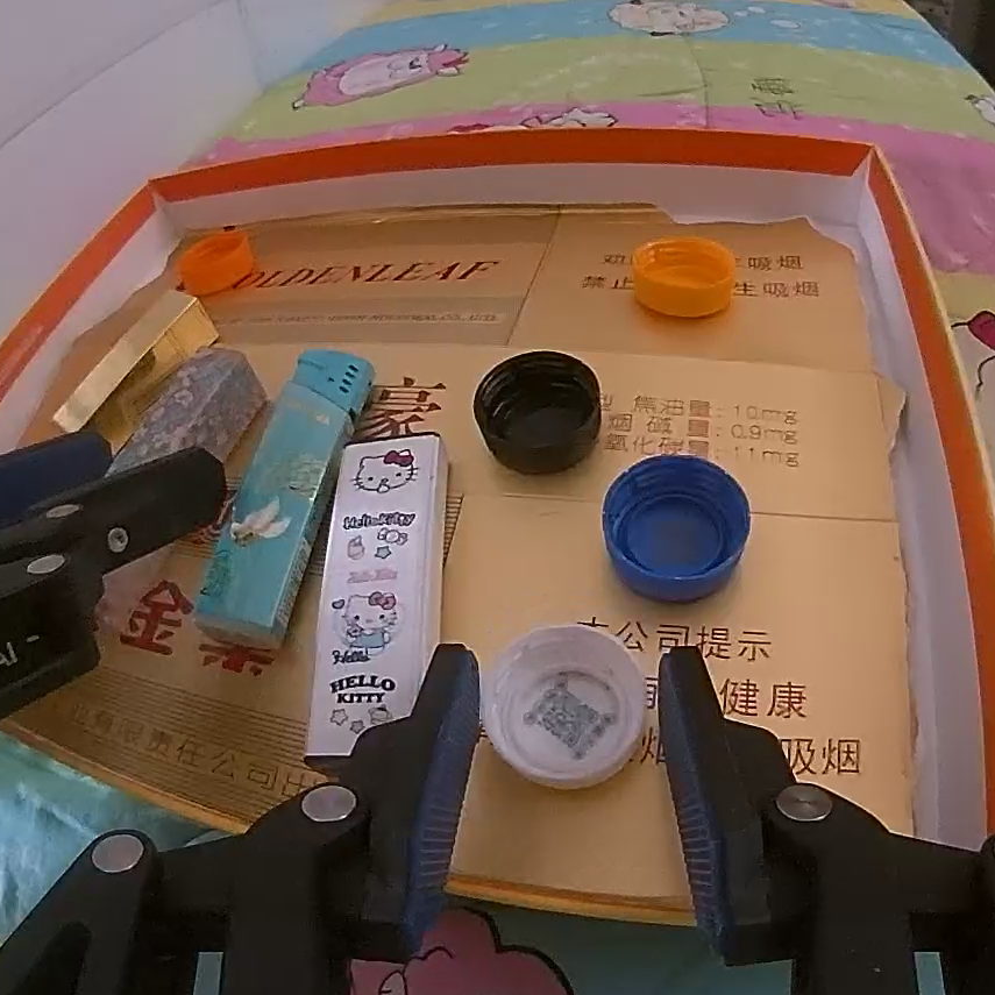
**In image coordinates where y increases downward, which object has the bigger y value: the white cap at (563,699) or the blue cap at (674,516)?**
the white cap

**The blue cap at (674,516) would end up on which side, left or right, if the picture were turned through 180°?**
left

**If each object's y is its pixel distance from the top edge of the image, which is farther from zero, the white cap at (563,699) or the blue cap at (674,516)?**
the white cap

**Facing the lens head-on, would the blue cap at (674,516) be off to your left or right?**
left

